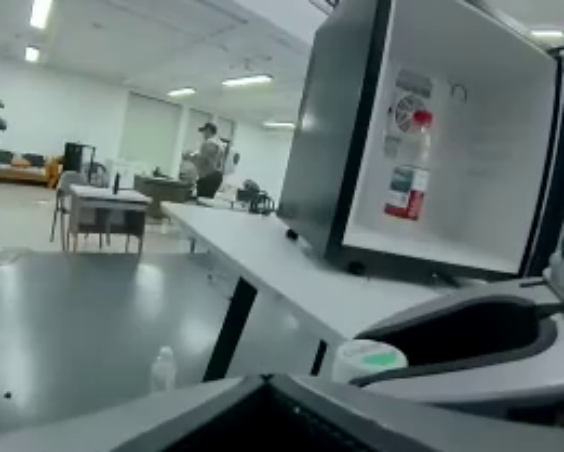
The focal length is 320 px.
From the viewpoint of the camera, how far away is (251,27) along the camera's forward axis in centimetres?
347.0

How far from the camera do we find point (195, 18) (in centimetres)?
335.8

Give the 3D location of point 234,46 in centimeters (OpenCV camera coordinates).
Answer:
(-63.7, -246.8, 407.8)

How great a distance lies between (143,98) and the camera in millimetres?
6355

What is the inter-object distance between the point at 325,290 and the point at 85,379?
4.006 feet

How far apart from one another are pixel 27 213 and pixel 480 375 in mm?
5386

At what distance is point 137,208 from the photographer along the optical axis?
260.3 cm

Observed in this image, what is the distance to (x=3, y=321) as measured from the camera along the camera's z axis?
4.075 feet

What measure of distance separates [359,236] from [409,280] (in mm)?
124

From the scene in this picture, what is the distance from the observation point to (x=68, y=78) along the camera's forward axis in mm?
5703

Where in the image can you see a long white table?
(277, 260)

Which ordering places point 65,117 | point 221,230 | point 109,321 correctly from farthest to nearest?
point 65,117 → point 109,321 → point 221,230

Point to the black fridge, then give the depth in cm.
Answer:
(448, 126), 68.5 cm

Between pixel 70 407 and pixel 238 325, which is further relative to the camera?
pixel 70 407

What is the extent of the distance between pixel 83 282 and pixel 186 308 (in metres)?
0.718

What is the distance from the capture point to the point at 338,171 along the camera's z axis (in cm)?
44.9

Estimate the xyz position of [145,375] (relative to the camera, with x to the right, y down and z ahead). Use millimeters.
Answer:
(-569, 637, 1246)

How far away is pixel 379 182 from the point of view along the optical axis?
68.0cm

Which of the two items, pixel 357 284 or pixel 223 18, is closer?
pixel 357 284
